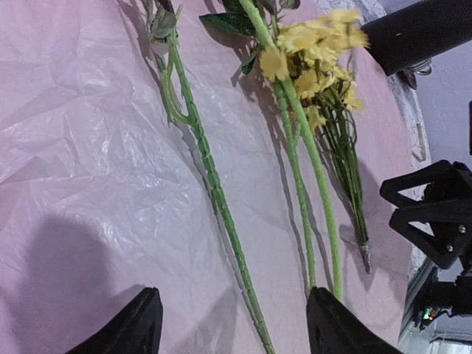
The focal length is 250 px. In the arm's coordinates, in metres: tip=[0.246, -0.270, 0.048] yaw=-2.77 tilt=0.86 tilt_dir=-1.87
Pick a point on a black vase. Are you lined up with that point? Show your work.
Black vase: pixel (426, 29)
Spot straight below the gripper: (191, 281)
Error right in the image ≈ 0.282 m
Error up in the image ≈ 0.283 m
Image right, in the arm's axes = (cos(yaw), sin(yaw)) = (cos(-2.77), sin(-2.77)) = (-0.932, -0.363)
Image up, in the arm's axes = (-sin(yaw), cos(yaw)) = (0.363, -0.932)
Move = error right × image right + error up × image up = 0.282 × (-0.932, -0.363) + 0.283 × (0.363, -0.932) = (-0.160, -0.366) m
New position = tip + move = (0.246, -0.270) + (-0.160, -0.366) = (0.086, -0.636) m
Length of the move = √((-0.160)² + (-0.366)²) = 0.399 m
Lined up (within 0.02 m)? 0.399 ≥ 0.02, so no
